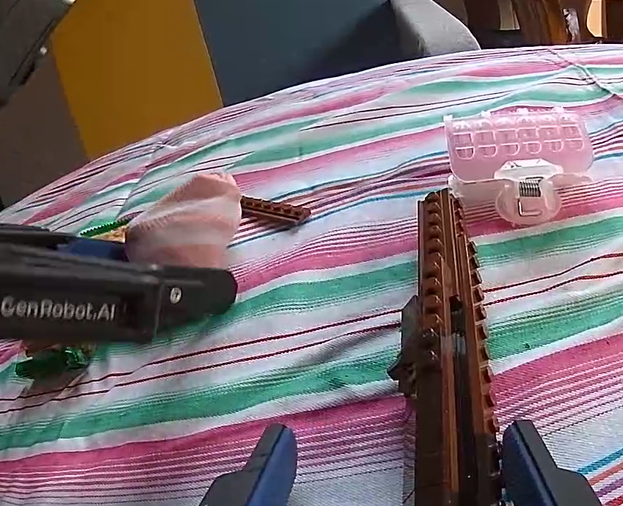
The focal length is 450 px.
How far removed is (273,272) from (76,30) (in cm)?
99.3

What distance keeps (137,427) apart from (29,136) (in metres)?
1.128

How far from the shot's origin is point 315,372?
14.7 centimetres

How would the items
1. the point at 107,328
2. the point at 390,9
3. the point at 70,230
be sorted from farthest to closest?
the point at 390,9 > the point at 70,230 > the point at 107,328

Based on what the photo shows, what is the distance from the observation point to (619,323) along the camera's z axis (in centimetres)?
12.0

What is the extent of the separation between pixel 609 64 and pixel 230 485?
0.373 m

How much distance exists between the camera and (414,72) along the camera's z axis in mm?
338

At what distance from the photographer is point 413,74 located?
33.7 centimetres

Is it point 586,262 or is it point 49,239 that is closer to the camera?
point 586,262

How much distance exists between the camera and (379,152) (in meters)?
0.251

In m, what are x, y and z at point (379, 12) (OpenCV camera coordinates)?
(0.108, -0.472, 0.784)

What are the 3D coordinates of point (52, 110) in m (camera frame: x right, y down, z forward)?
(-0.644, -0.362, 0.938)

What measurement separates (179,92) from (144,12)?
0.205 meters

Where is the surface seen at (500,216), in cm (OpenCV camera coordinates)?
(7.9, -1.7, 17.9)

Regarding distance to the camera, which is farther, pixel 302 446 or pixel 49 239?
pixel 49 239

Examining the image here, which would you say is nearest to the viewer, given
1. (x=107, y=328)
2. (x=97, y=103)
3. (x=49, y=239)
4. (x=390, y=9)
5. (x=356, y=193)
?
(x=107, y=328)

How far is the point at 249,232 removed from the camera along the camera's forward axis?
0.231 meters

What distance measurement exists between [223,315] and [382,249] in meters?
0.072

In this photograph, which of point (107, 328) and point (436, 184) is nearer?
point (107, 328)

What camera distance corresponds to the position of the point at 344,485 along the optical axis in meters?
0.112

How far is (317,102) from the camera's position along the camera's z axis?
0.341 meters

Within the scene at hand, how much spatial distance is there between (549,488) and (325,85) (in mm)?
358

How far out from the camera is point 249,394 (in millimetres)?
149
